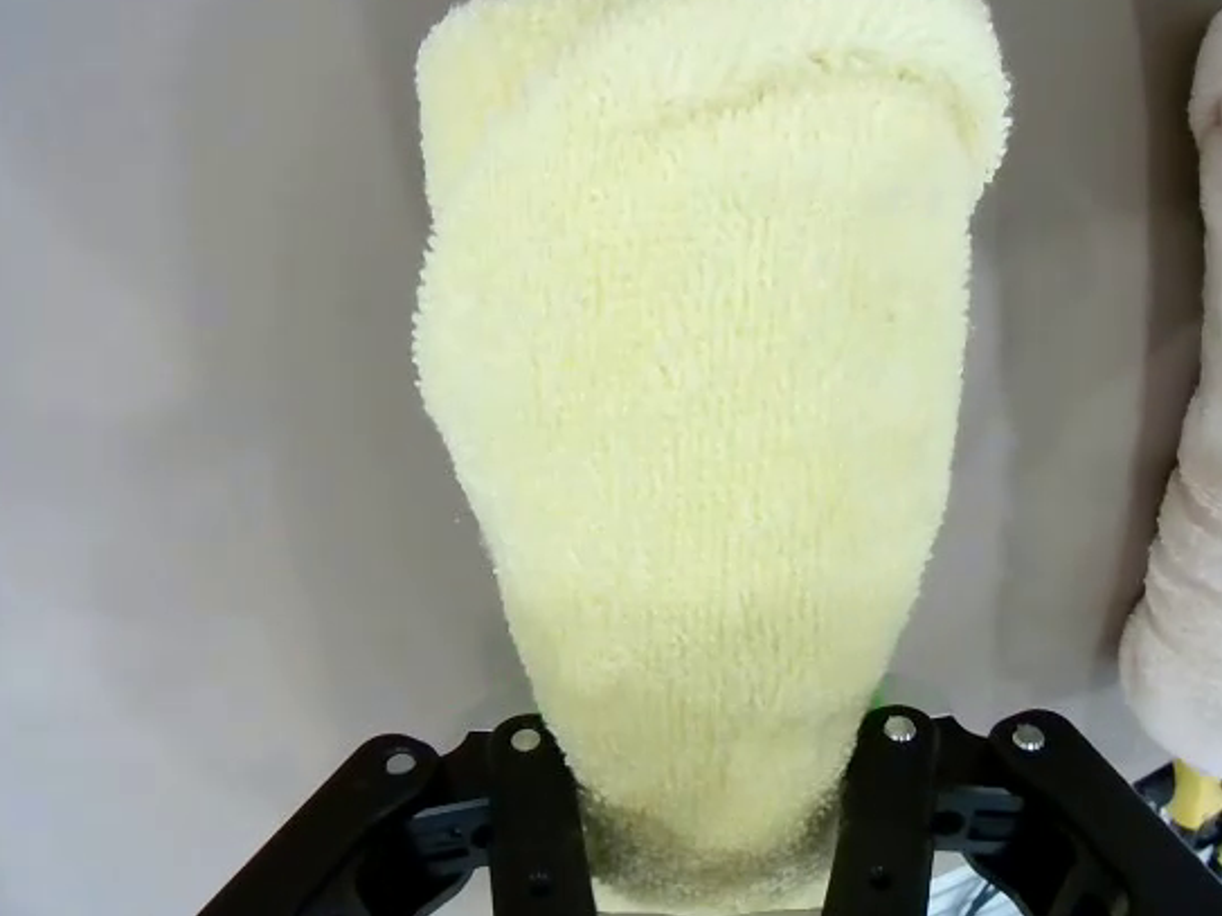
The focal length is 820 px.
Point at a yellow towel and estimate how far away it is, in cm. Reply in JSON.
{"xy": [712, 156], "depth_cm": 7.9}
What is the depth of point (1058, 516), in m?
0.206
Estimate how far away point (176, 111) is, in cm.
12.5
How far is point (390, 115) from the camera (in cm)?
13.6
